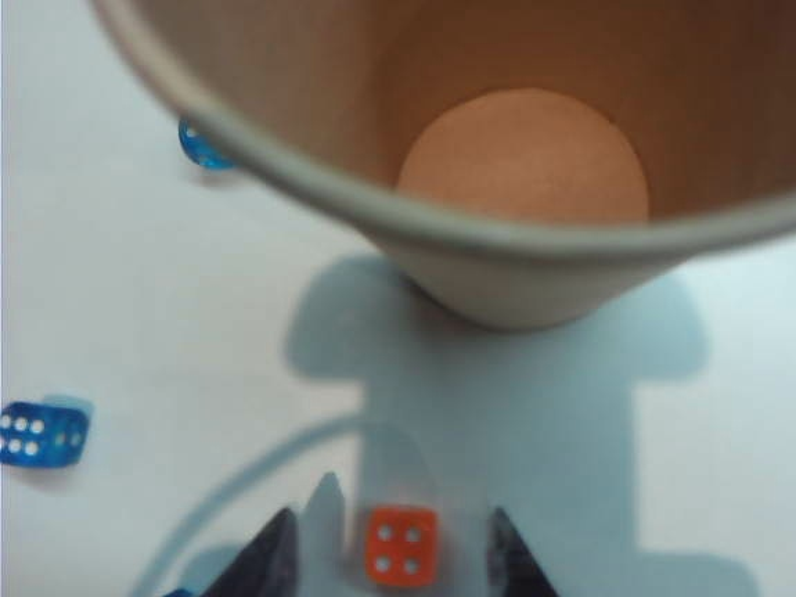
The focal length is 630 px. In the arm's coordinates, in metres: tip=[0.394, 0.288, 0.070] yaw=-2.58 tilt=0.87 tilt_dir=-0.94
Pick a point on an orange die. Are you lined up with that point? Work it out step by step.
Orange die: at (402, 545)
Going straight down, the gripper lands at: (407, 503)
Gap right in the picture ≈ -0.001 m
Gap up in the picture ≈ -0.007 m
Picture right, in the arm's axes = (cos(yaw), sin(yaw)) = (cos(-2.58), sin(-2.58)) = (-0.846, -0.533)
Picture up, in the arm's axes = (-sin(yaw), cos(yaw)) = (0.533, -0.846)
Move = gap right × picture right + gap up × picture up = -0.001 × (-0.846, -0.533) + (-0.007) × (0.533, -0.846) = (-0.003, 0.006) m
Goal = tip + move = (0.394, 0.288) + (-0.003, 0.006) = (0.391, 0.294) m
Length of the move = √((-0.003)² + 0.006²) = 0.007 m
Lined up (within 0.02 m)? 0.007 < 0.02, so yes
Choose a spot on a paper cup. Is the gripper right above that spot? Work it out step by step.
Paper cup: at (512, 230)
Going straight down, the gripper lands at: (407, 503)
Gap right in the picture ≈ 0.018 m
Gap up in the picture ≈ 0.019 m
Picture right, in the arm's axes = (cos(yaw), sin(yaw)) = (cos(-2.58), sin(-2.58)) = (-0.846, -0.533)
Picture up, in the arm's axes = (-sin(yaw), cos(yaw)) = (0.533, -0.846)
Move = gap right × picture right + gap up × picture up = 0.018 × (-0.846, -0.533) + 0.019 × (0.533, -0.846) = (-0.005, -0.026) m
Goal = tip + move = (0.394, 0.288) + (-0.005, -0.026) = (0.389, 0.262) m
Length of the move = √((-0.005)² + (-0.026)²) = 0.026 m
Lined up (within 0.02 m)? 0.026 ≥ 0.02, so no
